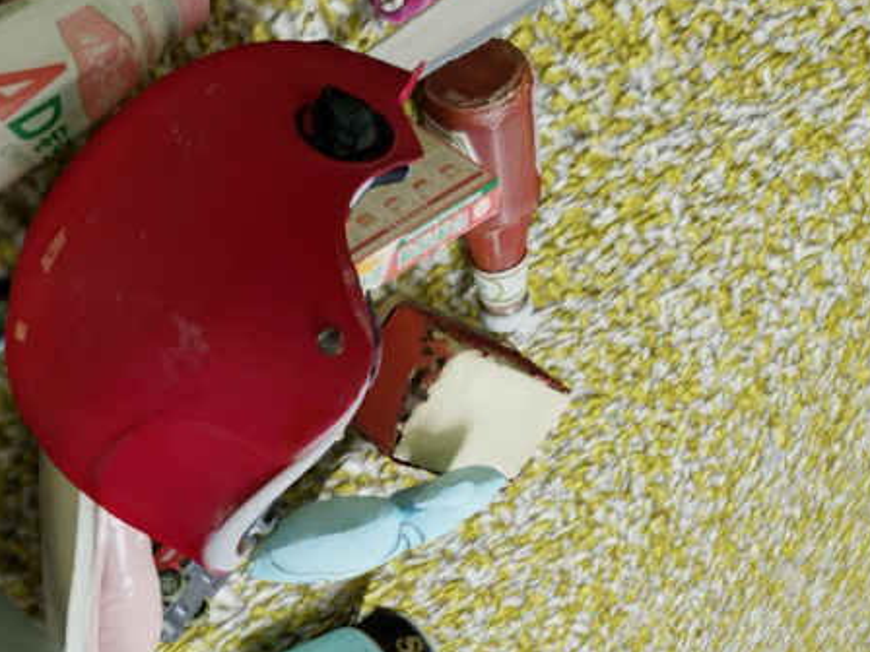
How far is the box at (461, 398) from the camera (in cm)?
111.0
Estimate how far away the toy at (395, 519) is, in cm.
108.9
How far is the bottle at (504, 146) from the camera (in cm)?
101.9
